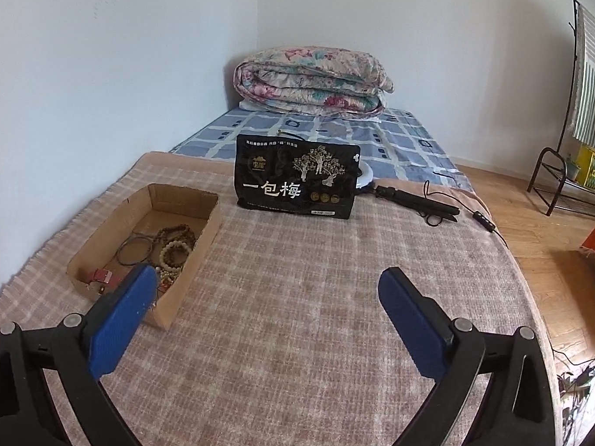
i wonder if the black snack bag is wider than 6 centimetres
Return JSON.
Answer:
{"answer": true}
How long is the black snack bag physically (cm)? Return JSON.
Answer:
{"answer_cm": 23.4}
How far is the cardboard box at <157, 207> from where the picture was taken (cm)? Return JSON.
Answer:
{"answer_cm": 52.1}
